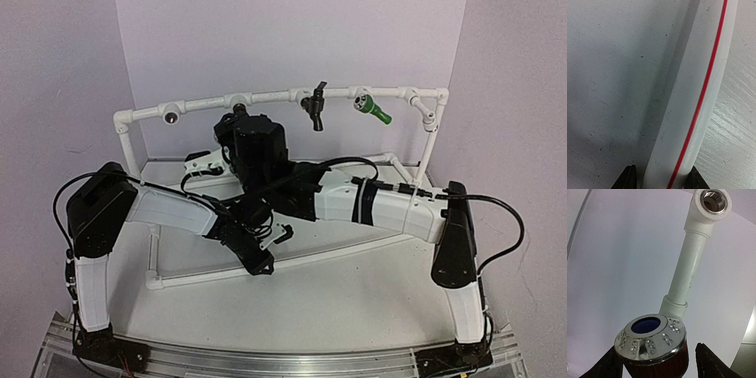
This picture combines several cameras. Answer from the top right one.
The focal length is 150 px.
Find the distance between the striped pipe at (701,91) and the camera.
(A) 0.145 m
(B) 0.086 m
(B)
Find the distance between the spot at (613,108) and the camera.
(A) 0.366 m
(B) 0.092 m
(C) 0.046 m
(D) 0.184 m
(B)
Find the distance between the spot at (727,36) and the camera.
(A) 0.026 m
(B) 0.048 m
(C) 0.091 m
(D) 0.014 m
(C)
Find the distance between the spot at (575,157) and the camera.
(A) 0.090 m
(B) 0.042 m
(A)
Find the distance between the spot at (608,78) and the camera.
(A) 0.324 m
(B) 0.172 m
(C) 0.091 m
(C)
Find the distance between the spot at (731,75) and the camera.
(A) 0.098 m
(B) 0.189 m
(A)
